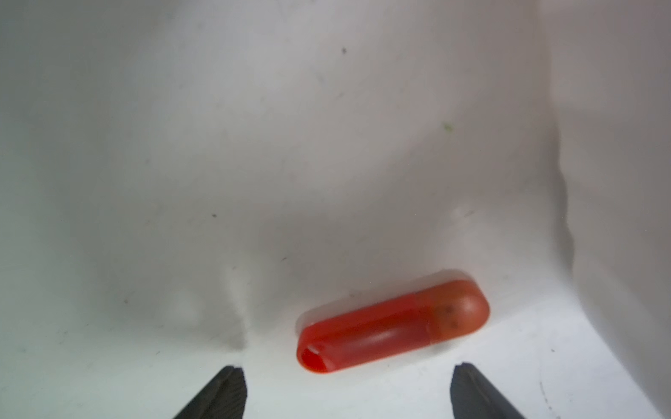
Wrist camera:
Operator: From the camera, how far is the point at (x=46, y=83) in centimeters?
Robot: 7.3cm
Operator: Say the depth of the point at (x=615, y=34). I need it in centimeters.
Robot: 5.8cm
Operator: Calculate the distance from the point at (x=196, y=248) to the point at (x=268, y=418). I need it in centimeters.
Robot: 8.2cm
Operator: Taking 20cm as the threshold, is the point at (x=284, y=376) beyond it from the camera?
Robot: No
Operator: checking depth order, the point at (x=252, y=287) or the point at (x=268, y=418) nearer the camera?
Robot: The point at (x=252, y=287)
